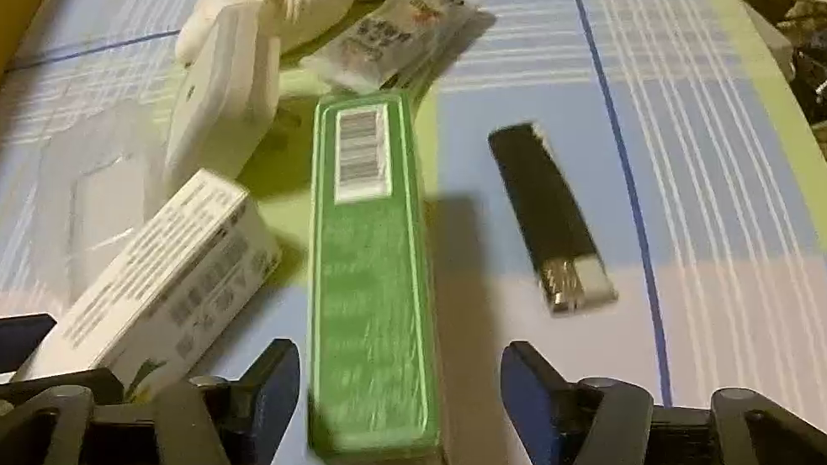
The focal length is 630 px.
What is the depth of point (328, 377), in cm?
12.9
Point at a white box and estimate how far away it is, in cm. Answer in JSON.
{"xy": [183, 276], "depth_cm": 19.5}
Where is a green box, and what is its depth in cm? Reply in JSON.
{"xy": [375, 413], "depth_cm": 12.3}
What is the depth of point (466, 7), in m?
0.29
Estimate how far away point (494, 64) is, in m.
0.29
